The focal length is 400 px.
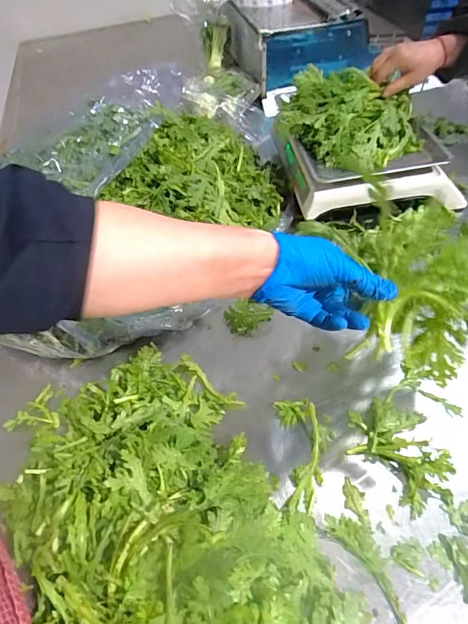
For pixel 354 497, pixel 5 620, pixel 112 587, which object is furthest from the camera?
pixel 354 497

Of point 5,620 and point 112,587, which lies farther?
point 112,587

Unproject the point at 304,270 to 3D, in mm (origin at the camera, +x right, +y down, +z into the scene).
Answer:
(64, -38, 366)

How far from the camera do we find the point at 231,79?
1021 millimetres

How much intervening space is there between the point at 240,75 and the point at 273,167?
0.39 meters

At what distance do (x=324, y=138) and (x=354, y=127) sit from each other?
5.6cm

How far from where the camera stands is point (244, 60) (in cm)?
110.5

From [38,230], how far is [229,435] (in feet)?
1.17

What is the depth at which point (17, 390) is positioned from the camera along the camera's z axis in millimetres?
626

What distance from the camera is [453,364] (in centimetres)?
48.0

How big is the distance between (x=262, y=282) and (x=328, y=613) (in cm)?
33.5

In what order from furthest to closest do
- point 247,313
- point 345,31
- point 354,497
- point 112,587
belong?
1. point 345,31
2. point 247,313
3. point 354,497
4. point 112,587

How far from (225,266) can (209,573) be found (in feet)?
0.91

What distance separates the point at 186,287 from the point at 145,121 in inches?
18.64

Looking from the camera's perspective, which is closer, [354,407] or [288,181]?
[354,407]

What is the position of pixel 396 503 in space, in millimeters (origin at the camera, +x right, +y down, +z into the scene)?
(187, 220, 464)

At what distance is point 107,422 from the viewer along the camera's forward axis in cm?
50.7

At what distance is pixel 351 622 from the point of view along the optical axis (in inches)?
15.61

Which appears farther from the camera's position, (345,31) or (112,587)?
(345,31)

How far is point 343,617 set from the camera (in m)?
0.40

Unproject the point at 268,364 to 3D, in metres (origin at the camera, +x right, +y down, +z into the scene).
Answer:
(0.051, 0.078, 0.594)

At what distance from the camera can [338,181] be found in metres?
0.69

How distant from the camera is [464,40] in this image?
69.7 centimetres
